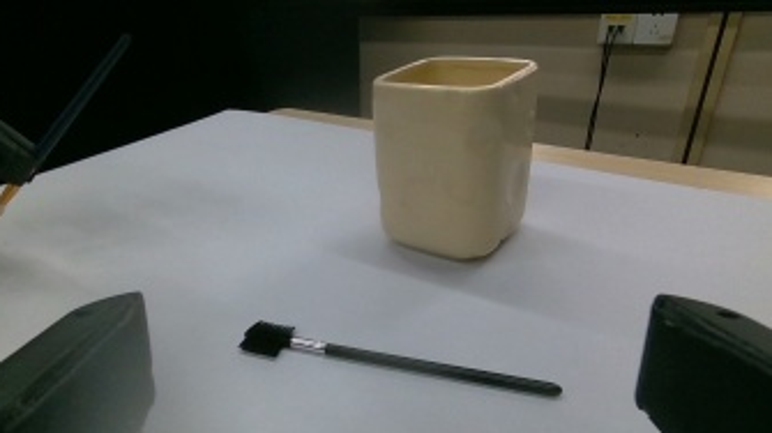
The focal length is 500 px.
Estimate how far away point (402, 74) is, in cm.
32.0
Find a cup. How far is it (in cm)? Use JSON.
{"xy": [452, 157], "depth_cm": 28.1}
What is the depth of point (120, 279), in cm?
34.6
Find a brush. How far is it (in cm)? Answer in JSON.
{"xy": [402, 360], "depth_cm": 25.0}
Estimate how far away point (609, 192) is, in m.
0.391
